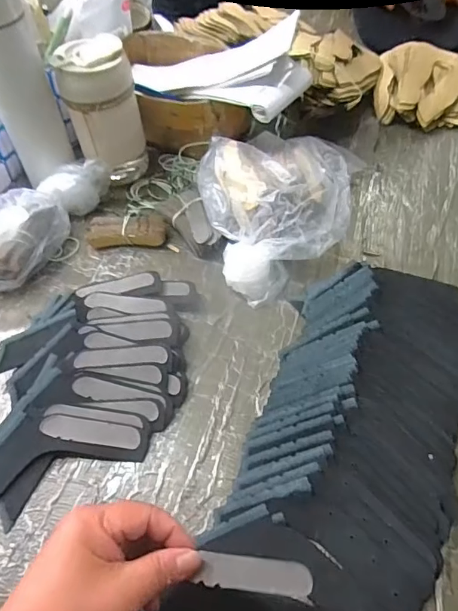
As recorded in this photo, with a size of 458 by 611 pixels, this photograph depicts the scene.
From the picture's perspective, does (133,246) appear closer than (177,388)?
No

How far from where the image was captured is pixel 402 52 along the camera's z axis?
2.138ft

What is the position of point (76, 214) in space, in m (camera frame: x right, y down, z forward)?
(-0.185, -0.111, 0.563)

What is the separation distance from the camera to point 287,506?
357 mm

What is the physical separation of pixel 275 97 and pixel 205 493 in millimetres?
411

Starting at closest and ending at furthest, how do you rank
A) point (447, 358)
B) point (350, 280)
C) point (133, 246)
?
1. point (447, 358)
2. point (350, 280)
3. point (133, 246)

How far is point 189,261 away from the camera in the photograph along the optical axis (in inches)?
20.50

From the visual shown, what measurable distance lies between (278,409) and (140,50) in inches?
21.22

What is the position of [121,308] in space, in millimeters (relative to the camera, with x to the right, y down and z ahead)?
(-108, 3, 465)

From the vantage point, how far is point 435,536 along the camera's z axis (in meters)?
0.34

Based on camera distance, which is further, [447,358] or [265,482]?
[447,358]

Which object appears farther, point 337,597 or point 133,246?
point 133,246

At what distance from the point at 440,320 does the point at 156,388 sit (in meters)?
0.27

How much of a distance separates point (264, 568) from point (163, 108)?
494mm

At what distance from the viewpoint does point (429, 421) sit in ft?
1.27

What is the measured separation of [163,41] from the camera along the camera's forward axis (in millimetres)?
636

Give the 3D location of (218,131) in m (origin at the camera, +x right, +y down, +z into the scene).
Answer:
(-0.013, -0.220, 0.584)

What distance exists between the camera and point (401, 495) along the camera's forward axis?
354mm

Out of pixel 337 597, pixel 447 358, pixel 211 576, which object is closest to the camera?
pixel 211 576

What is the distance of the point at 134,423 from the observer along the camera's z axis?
15.81 inches

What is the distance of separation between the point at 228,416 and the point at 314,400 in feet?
0.26

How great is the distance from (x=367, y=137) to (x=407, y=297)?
28.2cm

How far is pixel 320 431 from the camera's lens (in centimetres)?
38.0
